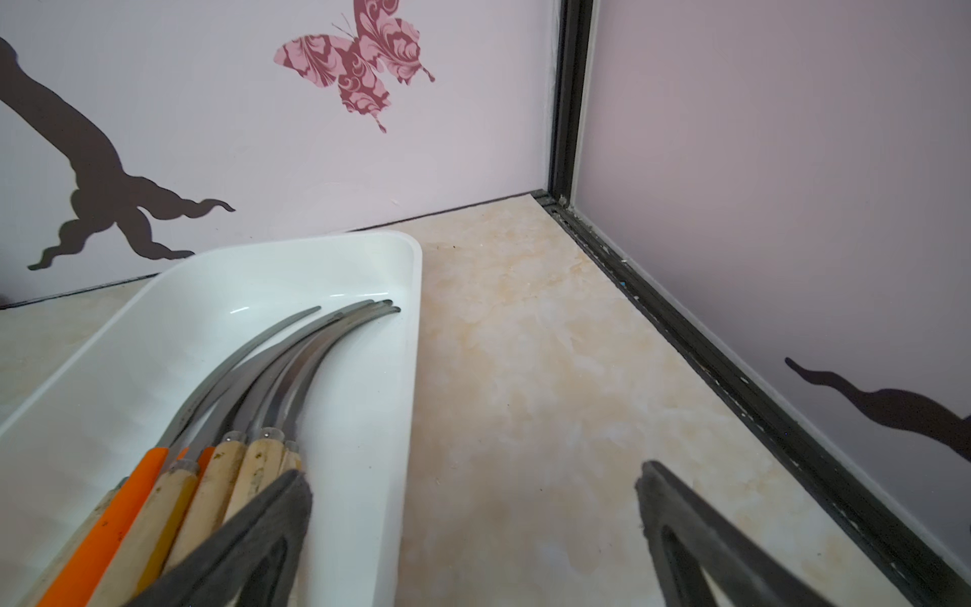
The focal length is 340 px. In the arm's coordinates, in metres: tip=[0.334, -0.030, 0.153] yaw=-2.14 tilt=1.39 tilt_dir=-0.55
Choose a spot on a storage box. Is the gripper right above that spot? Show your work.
Storage box: at (362, 473)
Going straight down, the gripper lands: below the image
Error right in the image ≈ -0.093 m
Error up in the image ≈ 0.072 m
Image right, in the arm's axes = (cos(yaw), sin(yaw)) = (cos(-2.14), sin(-2.14)) = (-0.539, -0.842)
Image up, in the arm's axes = (-sin(yaw), cos(yaw)) = (0.842, -0.539)
Move = error right * image right + error up * image up = -0.093 * (-0.539, -0.842) + 0.072 * (0.842, -0.539) = (0.111, 0.039) m
Goal = tip + move = (0.334, -0.030) + (0.111, 0.039) = (0.445, 0.009) m
Distance to move = sqrt(0.111^2 + 0.039^2) = 0.118 m
Lined up (within 0.02 m)? 0.118 >= 0.02, so no
